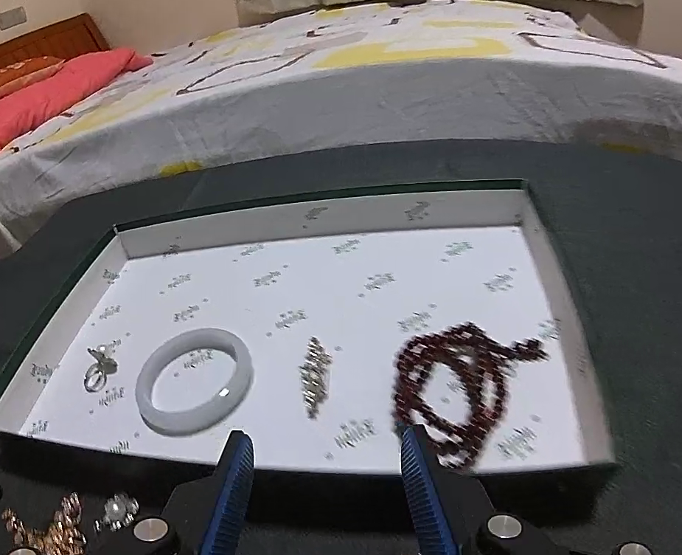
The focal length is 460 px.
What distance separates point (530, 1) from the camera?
4.718 ft

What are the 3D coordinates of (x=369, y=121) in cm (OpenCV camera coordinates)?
(3.5, -18.7, 51.8)

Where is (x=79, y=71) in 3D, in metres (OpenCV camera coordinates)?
(-0.891, -0.746, 1.270)

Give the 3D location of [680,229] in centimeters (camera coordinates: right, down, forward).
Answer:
(26.6, -4.6, 28.2)

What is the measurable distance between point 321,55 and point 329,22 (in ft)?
2.366

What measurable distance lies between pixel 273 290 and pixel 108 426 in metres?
0.134

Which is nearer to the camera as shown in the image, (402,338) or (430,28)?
(402,338)

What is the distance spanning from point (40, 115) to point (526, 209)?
1.357 m

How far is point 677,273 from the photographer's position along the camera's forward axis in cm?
24.3

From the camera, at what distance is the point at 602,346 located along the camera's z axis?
0.210m

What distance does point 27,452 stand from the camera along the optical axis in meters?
0.190

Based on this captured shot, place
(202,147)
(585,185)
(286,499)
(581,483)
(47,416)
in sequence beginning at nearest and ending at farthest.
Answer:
(581,483)
(286,499)
(47,416)
(585,185)
(202,147)

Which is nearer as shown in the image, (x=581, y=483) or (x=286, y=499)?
(x=581, y=483)

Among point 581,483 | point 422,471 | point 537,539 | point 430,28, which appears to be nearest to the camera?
point 537,539

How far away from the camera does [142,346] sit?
270 millimetres

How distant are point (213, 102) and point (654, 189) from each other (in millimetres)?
527

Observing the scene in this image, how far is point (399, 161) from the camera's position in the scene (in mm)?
456

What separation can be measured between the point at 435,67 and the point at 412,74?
0.091 ft

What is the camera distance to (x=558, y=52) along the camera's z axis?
0.491 metres

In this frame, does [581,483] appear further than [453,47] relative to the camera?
No

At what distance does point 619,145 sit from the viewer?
44.9cm

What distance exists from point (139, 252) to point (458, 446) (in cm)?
30.3

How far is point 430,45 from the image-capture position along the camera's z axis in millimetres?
575
